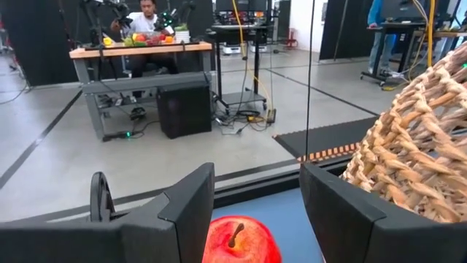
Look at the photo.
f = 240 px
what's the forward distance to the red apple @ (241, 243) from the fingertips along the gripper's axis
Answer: about 3.9 centimetres
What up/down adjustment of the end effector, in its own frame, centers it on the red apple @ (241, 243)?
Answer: down: 8.0 centimetres
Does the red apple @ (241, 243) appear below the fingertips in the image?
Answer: yes
